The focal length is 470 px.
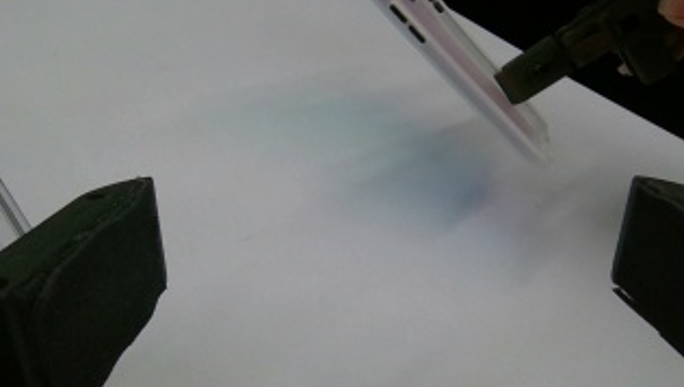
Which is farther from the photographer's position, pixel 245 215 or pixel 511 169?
pixel 511 169

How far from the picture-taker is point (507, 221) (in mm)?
302

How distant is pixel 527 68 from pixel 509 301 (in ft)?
0.448

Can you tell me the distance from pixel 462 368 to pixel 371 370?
4.4 centimetres

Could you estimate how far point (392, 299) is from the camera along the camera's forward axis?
0.230 meters

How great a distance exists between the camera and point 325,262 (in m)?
0.236

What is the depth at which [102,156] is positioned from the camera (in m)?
0.250

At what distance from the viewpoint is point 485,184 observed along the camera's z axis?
329mm

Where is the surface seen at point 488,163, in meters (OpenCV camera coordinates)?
(0.111, -0.023, 0.351)

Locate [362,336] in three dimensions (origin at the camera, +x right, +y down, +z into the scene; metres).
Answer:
(0.010, 0.064, 0.209)

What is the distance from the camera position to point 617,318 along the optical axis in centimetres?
26.2

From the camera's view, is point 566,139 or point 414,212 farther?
point 566,139

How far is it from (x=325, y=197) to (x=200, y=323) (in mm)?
106

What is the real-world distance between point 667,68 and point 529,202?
11.8 cm

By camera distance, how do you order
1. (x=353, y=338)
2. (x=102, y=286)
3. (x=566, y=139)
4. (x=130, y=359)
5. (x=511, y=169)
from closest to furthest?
(x=102, y=286) → (x=130, y=359) → (x=353, y=338) → (x=511, y=169) → (x=566, y=139)

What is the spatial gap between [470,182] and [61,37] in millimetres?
296

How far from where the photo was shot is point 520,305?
0.249 metres

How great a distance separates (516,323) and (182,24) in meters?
0.330

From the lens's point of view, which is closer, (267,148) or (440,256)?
(440,256)

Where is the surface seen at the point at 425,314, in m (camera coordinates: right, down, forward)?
(0.041, 0.059, 0.228)

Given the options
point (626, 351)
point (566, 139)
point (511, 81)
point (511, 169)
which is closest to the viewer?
point (626, 351)

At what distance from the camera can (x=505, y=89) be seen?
0.283 metres

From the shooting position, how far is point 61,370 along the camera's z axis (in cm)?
6.4
